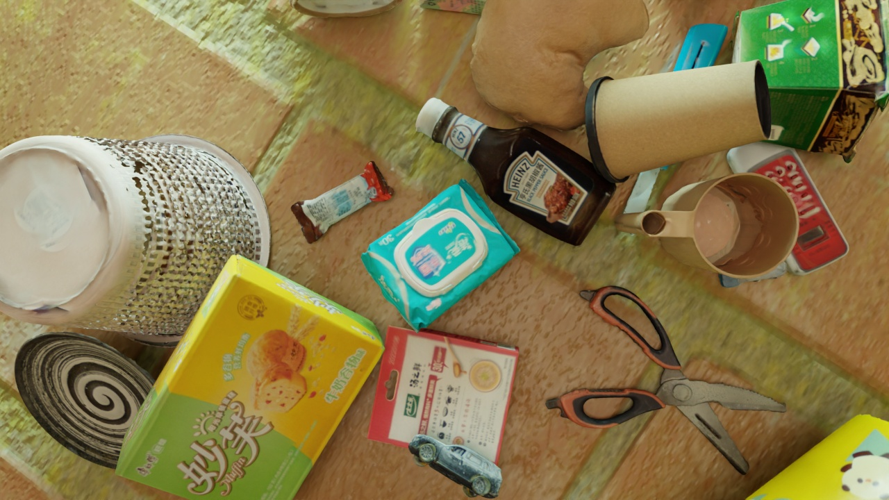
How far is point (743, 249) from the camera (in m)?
0.512
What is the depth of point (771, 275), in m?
0.581
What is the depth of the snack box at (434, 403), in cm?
61.5
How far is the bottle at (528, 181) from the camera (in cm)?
60.6
